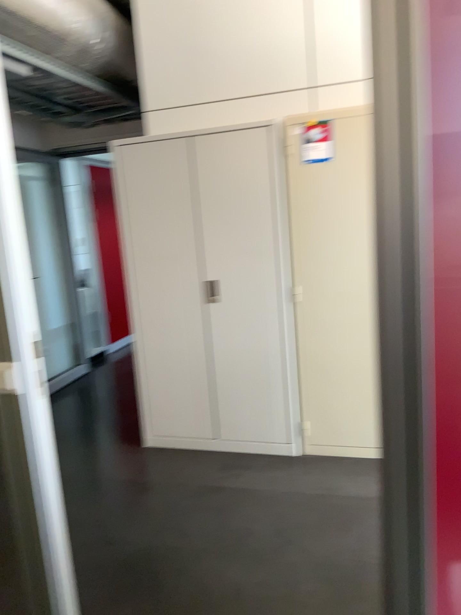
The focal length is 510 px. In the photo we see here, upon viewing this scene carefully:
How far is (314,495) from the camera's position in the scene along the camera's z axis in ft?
8.36

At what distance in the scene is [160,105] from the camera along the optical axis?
3.41 metres

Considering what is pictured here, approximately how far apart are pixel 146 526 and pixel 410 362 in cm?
176

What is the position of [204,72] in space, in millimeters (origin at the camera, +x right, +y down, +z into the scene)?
(-175, -1490, 3264)

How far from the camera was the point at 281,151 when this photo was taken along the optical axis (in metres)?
2.73

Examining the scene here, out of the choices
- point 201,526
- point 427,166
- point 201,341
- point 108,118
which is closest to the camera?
point 427,166

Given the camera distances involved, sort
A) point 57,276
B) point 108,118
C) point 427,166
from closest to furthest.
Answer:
1. point 427,166
2. point 108,118
3. point 57,276

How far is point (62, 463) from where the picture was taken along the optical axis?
308 centimetres

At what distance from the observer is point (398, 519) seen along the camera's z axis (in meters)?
1.17

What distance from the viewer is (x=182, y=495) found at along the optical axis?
8.66 ft

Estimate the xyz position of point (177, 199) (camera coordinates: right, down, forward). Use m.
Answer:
(-0.31, -0.61, 2.94)

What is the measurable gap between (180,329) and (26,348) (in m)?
1.70

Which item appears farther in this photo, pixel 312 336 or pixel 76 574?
pixel 312 336

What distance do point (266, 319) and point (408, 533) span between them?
1815 mm

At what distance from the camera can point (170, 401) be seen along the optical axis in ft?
10.4

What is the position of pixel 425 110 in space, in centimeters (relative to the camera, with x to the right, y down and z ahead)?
(39, -39, 103)

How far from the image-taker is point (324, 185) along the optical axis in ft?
8.90

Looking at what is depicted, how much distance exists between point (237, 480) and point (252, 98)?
2.29m

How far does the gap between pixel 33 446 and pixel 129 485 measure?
148 centimetres

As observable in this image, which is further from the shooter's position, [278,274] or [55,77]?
[55,77]

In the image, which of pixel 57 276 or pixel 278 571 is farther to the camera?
pixel 57 276

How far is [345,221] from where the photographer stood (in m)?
2.71

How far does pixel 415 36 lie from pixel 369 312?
192cm
